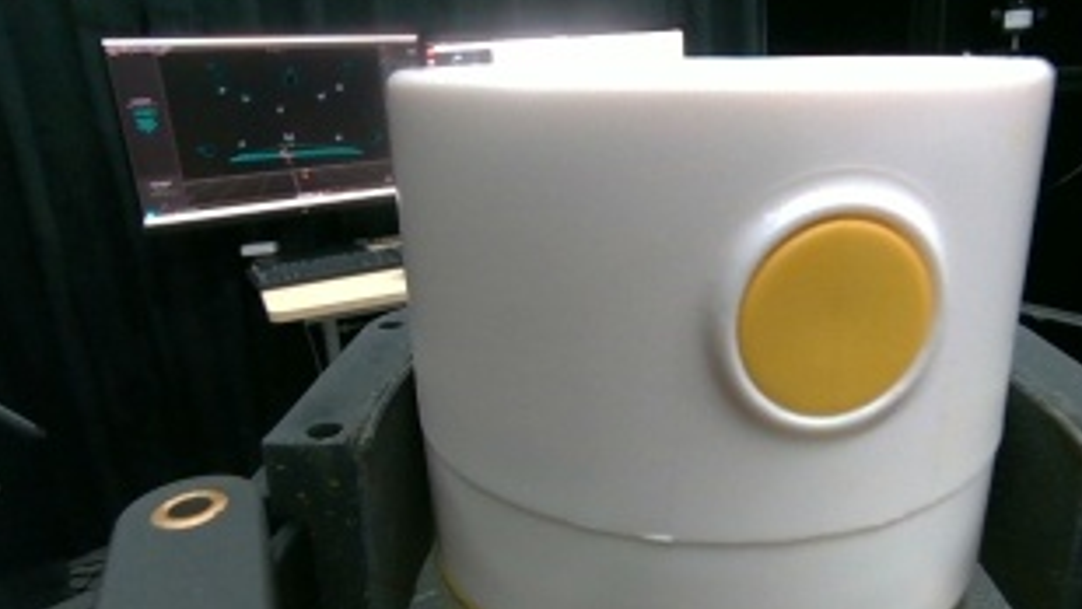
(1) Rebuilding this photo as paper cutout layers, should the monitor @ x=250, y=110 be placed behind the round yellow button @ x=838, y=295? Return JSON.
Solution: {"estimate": "yes"}
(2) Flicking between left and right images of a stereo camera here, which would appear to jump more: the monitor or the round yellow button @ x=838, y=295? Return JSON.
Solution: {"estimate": "the round yellow button"}
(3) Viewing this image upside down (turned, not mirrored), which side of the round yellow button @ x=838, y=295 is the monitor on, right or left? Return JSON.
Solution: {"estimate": "right"}
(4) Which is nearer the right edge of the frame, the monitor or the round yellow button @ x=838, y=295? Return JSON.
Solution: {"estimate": "the round yellow button"}
